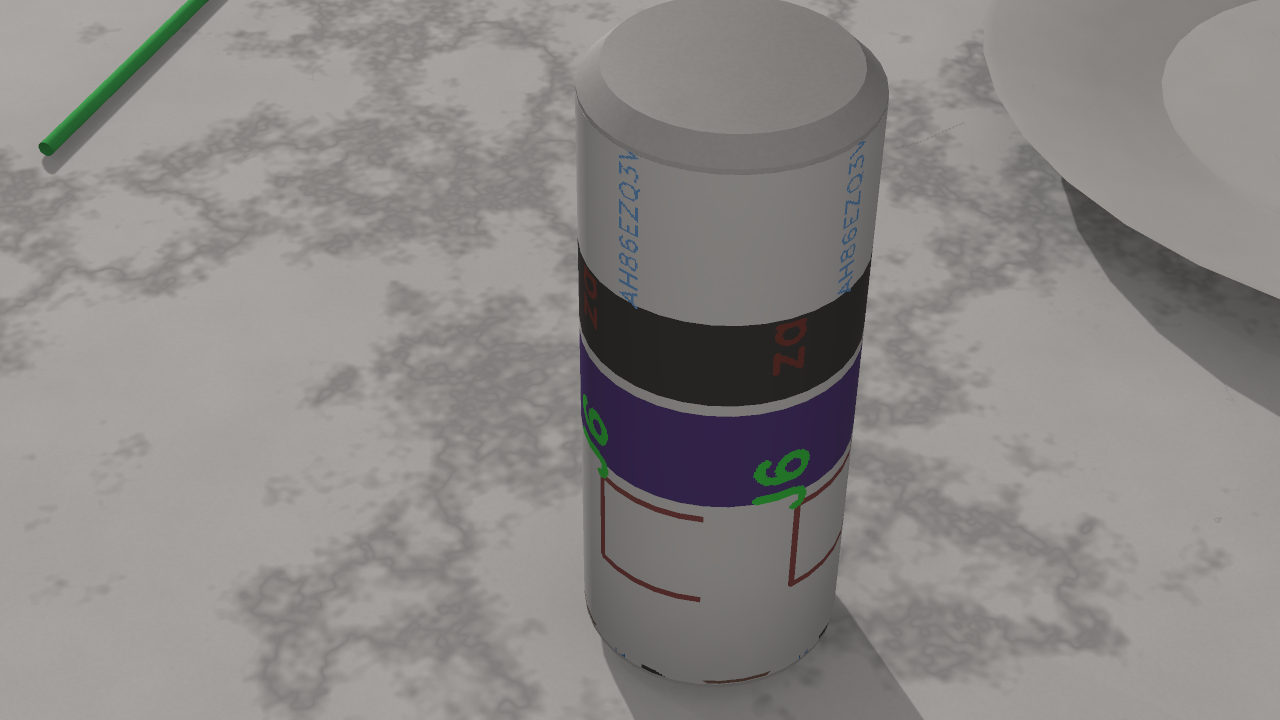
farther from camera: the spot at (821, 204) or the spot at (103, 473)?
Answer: the spot at (103, 473)
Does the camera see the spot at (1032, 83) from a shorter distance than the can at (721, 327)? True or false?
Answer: false
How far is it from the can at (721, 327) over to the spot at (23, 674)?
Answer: around 17.1 centimeters
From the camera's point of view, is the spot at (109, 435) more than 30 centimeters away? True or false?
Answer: true
